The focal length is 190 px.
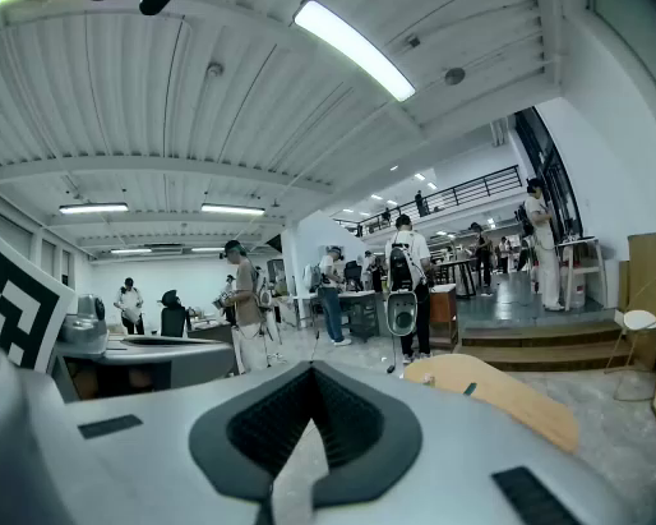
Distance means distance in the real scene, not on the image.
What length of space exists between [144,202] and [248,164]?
86.70 inches

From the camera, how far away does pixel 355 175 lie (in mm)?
3161

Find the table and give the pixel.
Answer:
(507, 396)

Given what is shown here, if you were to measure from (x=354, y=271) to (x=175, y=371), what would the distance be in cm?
464.8

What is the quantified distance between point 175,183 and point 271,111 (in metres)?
1.98

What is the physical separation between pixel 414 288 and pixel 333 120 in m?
2.07

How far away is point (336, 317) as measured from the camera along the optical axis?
3136mm

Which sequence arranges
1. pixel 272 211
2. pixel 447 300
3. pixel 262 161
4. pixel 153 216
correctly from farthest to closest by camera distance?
pixel 272 211
pixel 153 216
pixel 262 161
pixel 447 300

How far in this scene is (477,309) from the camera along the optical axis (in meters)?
2.57

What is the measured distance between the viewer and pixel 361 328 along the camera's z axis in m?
3.10

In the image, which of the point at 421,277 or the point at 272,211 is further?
the point at 272,211

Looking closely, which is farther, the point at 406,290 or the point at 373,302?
the point at 373,302

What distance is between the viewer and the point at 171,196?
2.68 m

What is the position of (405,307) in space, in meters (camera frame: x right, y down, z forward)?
(0.796, 0.455, 1.903)

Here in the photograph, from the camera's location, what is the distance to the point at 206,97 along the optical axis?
49.61 inches

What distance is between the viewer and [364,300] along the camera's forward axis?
3.17m

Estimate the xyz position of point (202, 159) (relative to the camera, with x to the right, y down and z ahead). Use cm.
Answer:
(-164.3, -139.2, 207.9)

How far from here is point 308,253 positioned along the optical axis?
4.85 m
